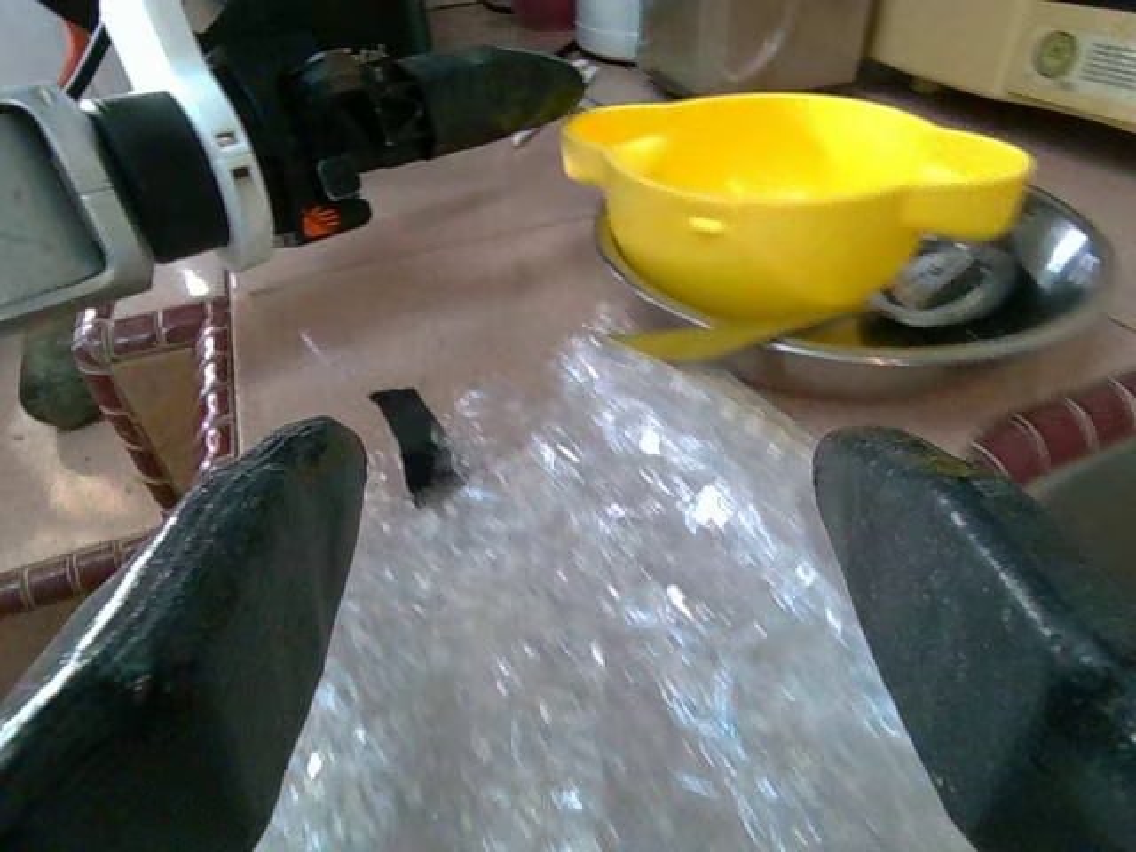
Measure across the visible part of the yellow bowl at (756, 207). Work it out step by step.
Real size ≈ 11.7 cm
Edges: (607, 207), (1017, 207)
Apparent size = 1017 - 607 = 410 px
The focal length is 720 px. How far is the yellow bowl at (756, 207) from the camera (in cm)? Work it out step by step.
Depth = focal length * real size / apparent size = 720 * 11.7 / 410 = 20.5 cm
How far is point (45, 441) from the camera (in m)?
0.412
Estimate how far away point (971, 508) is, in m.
0.068
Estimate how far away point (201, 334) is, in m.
0.280
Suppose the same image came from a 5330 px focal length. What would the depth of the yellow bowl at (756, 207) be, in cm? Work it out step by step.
Depth = focal length * real size / apparent size = 5330 * 11.7 / 410 = 152.1 cm
